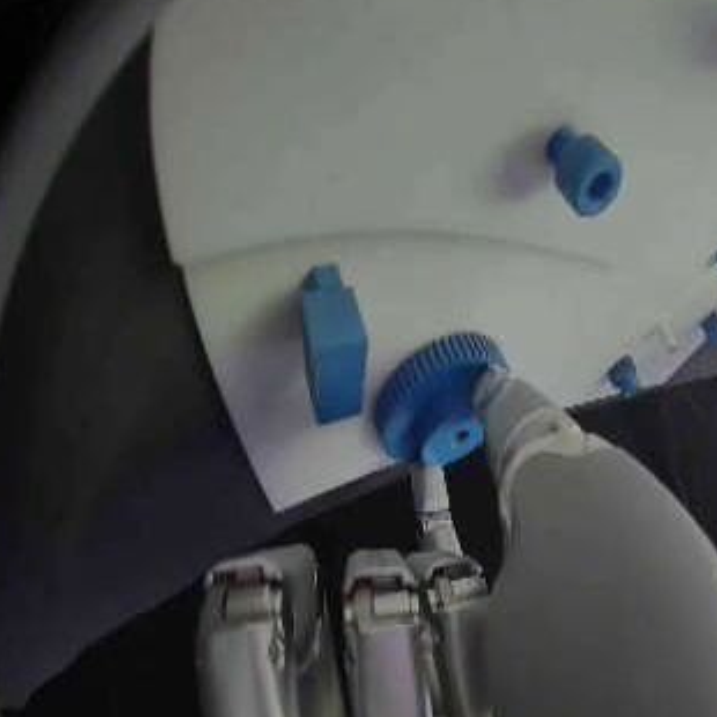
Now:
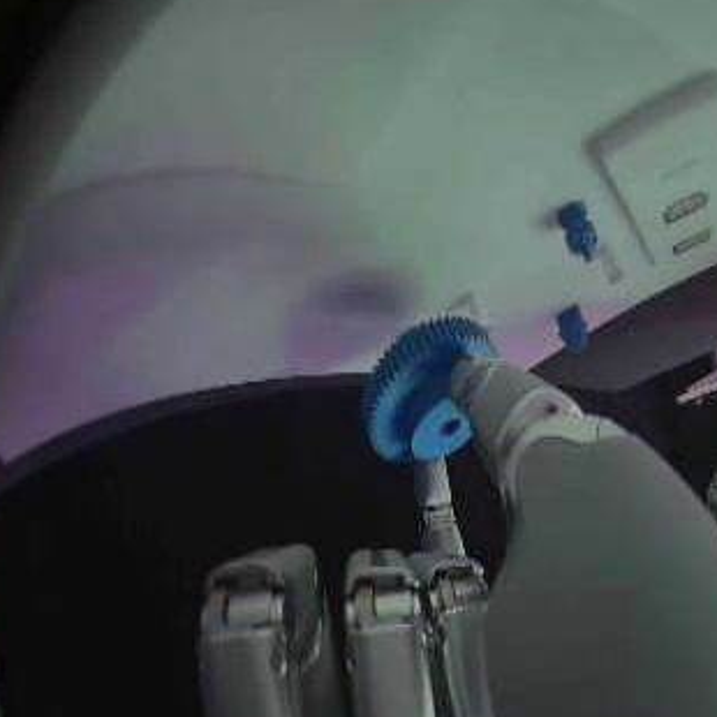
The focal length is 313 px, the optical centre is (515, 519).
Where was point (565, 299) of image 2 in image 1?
[711, 307]
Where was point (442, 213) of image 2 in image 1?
[665, 275]
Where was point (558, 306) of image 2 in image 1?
[706, 313]
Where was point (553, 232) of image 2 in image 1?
[714, 267]
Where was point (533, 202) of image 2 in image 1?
[702, 253]
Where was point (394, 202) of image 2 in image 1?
[646, 274]
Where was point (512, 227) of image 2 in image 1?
[694, 273]
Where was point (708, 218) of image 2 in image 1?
out of view
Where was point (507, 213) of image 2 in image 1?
[694, 265]
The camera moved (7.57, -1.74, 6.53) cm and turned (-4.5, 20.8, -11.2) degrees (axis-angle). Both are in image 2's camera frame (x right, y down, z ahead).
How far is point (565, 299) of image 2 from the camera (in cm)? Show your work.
Same point in image 1: (711, 307)
Lens distortion: too large to triangulate
Depth: about 19.2 cm
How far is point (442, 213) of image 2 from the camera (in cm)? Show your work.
Same point in image 1: (665, 275)
Lens distortion: too large to triangulate
Depth: about 9.2 cm
